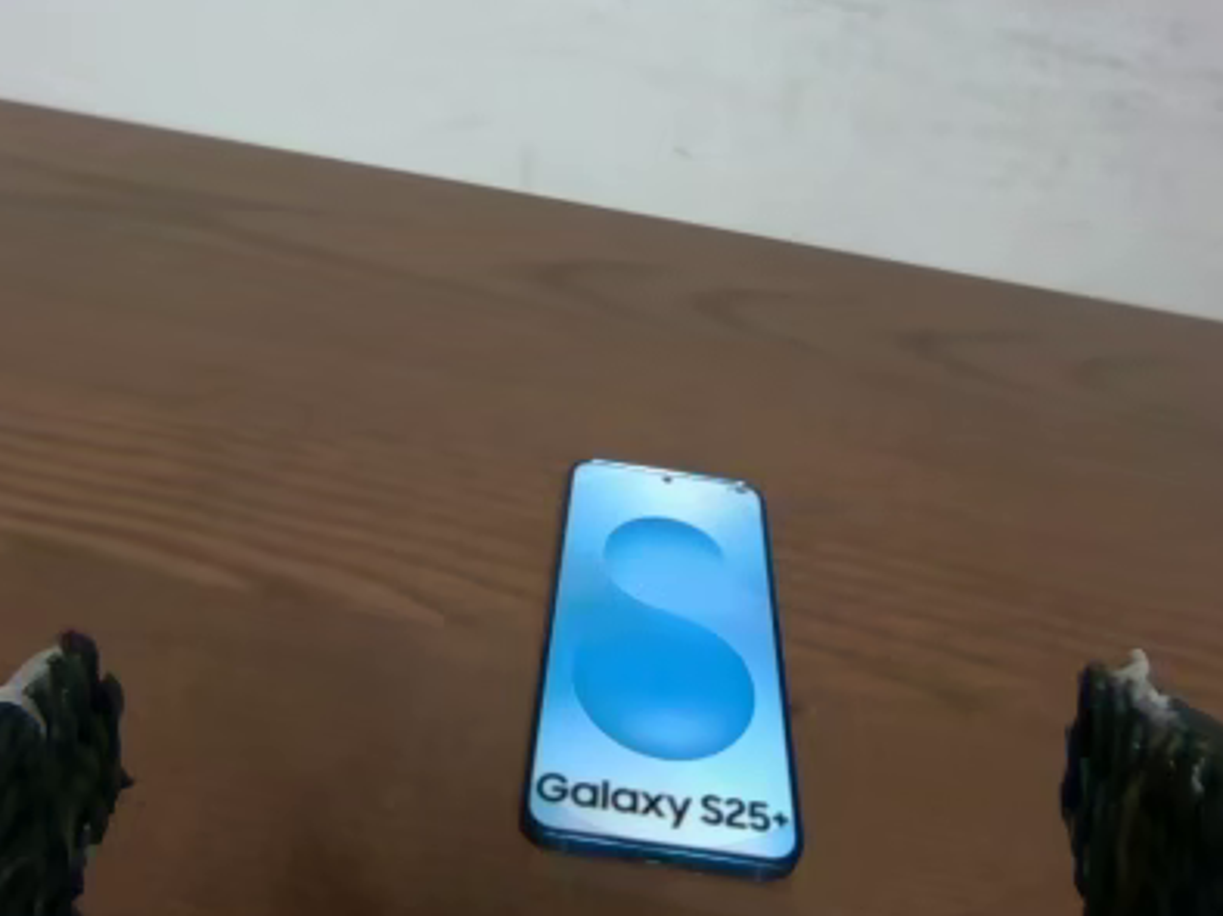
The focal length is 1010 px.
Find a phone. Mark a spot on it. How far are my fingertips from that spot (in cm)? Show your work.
Where the fingertips would meet: at (591, 731), depth ≈ 9.5 cm
Phone: at (659, 774), depth ≈ 27.6 cm
Forward = object depth - fingertip depth = 27.6 - 9.5 = 18.1 cm
Right of the fingertips ≈ 1.7 cm
Down from the fingertips ≈ 7.6 cm
Total distance = √(forward² + right² + down²) = √(18.1² + 1.7² + 7.6²) = 19.7 cm
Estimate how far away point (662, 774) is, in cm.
27.6
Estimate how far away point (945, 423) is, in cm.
47.2
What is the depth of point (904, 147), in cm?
58.6
